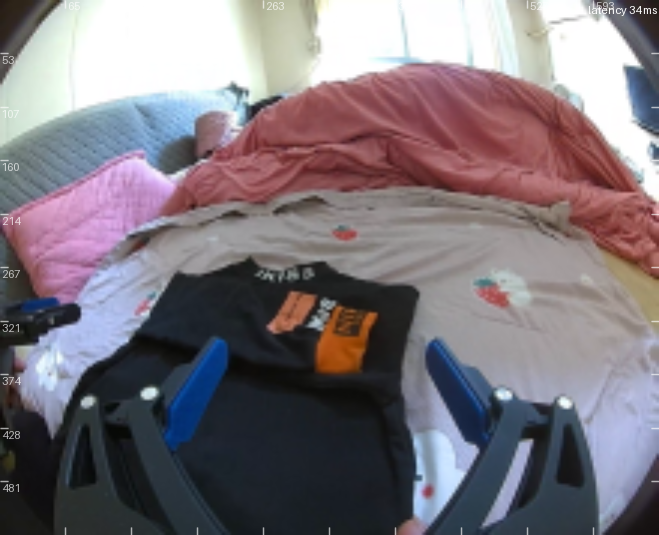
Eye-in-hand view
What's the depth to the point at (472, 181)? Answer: Close to 500 mm.
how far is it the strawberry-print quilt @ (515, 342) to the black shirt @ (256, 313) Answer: They're about 320 mm apart.
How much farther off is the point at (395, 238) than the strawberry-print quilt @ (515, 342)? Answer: My estimate is 218 mm.
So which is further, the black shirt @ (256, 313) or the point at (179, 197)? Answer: Farther: the point at (179, 197)
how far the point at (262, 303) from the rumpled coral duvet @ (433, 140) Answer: roughly 583 mm
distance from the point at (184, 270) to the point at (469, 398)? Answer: Just about 507 mm.
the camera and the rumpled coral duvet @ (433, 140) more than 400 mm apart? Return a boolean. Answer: true
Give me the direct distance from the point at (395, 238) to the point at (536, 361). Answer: The distance is about 315 mm.
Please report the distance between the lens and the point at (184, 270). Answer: I'd say 449 mm.
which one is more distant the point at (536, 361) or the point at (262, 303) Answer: The point at (262, 303).
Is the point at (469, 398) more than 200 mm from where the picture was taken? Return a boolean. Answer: false
